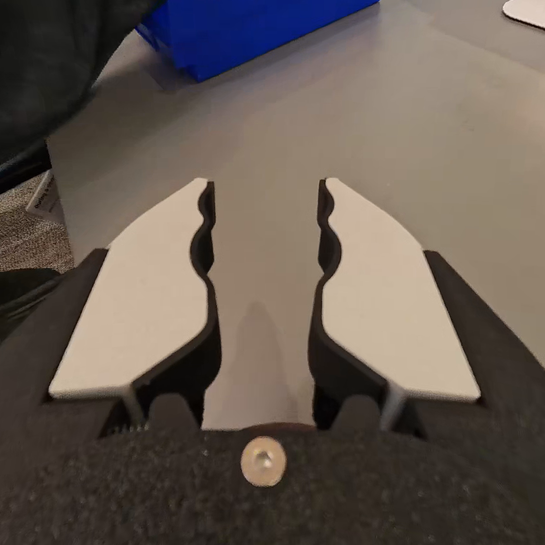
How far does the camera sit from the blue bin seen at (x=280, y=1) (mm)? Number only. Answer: 339
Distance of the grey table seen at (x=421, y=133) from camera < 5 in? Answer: no
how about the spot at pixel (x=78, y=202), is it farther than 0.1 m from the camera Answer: yes
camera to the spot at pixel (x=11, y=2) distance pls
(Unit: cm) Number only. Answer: 22.3
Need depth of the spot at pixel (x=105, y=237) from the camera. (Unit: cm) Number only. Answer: 27.3
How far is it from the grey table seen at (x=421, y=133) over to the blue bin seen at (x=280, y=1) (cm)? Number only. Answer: 21.5
